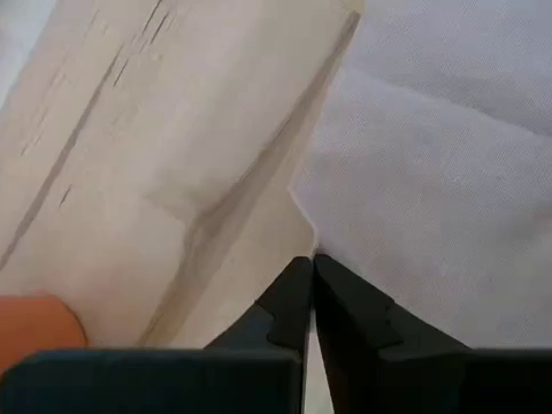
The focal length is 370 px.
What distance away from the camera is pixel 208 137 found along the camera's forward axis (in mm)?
159

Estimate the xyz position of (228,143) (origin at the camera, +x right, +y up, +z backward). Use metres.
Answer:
(-0.020, 0.027, -0.156)

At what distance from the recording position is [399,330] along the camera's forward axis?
0.06 metres

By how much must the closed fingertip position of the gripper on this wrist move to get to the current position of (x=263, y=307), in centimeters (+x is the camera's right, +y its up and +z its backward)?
(-1.3, 0.1, 3.8)

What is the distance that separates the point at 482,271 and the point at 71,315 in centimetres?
17.5

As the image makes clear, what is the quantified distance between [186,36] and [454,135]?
0.383ft

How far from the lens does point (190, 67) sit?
16.1 cm

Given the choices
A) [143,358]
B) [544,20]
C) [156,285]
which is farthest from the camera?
[156,285]

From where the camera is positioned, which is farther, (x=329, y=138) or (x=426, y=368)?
(x=329, y=138)

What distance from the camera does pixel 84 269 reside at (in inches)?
6.83

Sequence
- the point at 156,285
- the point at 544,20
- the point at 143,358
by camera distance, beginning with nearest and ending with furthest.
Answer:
the point at 143,358 < the point at 544,20 < the point at 156,285

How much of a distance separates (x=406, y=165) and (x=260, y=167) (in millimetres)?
57

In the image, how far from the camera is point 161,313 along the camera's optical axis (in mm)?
164

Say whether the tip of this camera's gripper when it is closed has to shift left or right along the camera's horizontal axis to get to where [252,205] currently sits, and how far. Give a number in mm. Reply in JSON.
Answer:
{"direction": "left", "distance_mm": 20}

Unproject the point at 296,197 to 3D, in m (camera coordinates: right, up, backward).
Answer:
(0.008, 0.004, -0.148)

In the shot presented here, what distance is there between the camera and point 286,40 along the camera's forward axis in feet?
0.49

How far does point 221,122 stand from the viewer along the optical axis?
0.16 m

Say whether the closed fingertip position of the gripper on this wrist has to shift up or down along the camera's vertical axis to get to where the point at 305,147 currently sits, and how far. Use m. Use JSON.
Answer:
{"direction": "up", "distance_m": 0.044}

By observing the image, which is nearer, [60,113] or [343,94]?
[343,94]

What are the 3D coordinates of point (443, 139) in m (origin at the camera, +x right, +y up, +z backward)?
(0.060, 0.024, -0.132)

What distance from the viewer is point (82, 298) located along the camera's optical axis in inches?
6.84

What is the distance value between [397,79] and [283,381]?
0.420 feet

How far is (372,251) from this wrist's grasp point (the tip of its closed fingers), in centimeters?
3.9

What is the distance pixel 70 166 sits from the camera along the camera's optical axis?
0.18 m

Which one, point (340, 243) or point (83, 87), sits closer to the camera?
point (340, 243)

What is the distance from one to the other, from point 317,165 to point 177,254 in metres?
0.07

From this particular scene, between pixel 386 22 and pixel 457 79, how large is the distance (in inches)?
1.32
